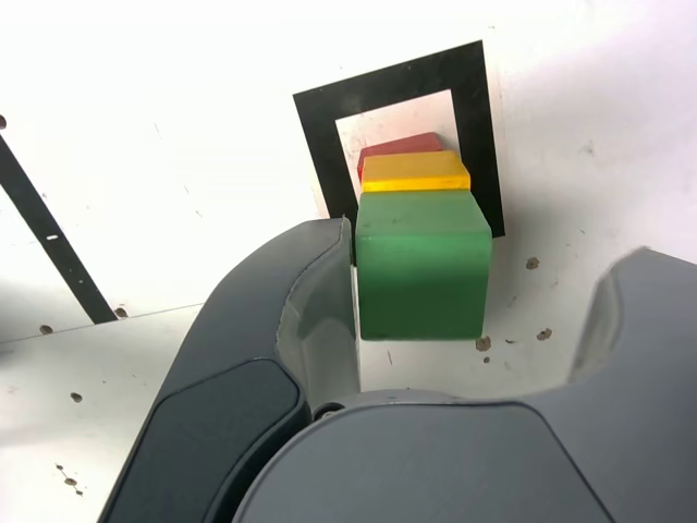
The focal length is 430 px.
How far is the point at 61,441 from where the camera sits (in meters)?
0.37

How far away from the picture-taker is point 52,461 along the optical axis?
380 mm

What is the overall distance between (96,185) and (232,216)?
0.273ft

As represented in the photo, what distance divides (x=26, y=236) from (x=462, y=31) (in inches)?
11.30

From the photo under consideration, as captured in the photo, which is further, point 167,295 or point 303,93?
point 167,295

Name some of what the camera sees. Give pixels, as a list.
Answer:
- green cube (423, 278)

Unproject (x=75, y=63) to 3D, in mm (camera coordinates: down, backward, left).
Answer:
(-104, -221, 141)

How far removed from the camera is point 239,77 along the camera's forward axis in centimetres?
21.9

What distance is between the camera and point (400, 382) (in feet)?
1.01

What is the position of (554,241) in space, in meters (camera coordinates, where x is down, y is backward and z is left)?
(-0.012, -0.248, -0.123)

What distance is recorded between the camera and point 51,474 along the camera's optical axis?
390 millimetres

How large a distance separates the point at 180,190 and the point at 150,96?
53 millimetres

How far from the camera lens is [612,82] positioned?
0.21 m

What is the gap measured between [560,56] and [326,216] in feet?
0.47

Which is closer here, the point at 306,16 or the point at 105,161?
the point at 306,16

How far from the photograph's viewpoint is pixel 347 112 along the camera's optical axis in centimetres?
22.3

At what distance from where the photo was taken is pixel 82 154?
24.4 centimetres

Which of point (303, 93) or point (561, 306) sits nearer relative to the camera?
point (303, 93)
